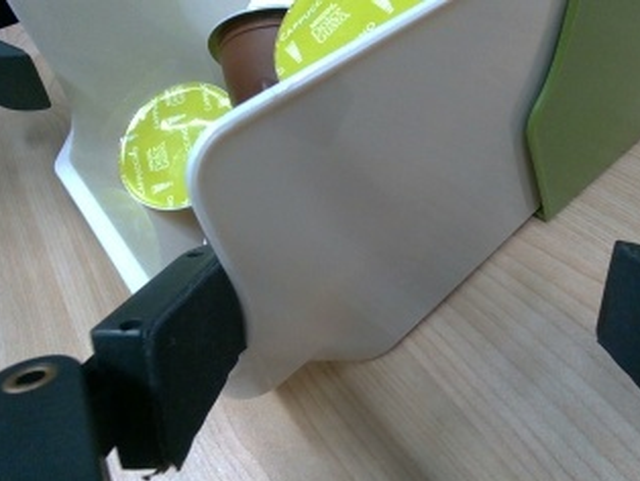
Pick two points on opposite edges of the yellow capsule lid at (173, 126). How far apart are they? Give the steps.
Actual span ≈ 5.1 cm
Opposite edges: (143, 201), (193, 81)
Span in pixels = sqrt((193 - 143)^2 + (201 - 81)^2) = 130 px
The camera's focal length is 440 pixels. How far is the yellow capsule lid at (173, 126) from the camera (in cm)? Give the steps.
Distance = focal length * actual span / span in pixels = 440 * 5.1 / 130 = 17.3 cm
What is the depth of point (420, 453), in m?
0.138
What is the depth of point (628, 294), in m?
0.089
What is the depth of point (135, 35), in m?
0.164
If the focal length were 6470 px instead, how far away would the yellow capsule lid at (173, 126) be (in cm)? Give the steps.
Distance = focal length * actual span / span in pixels = 6470 * 5.1 / 130 = 253.8 cm
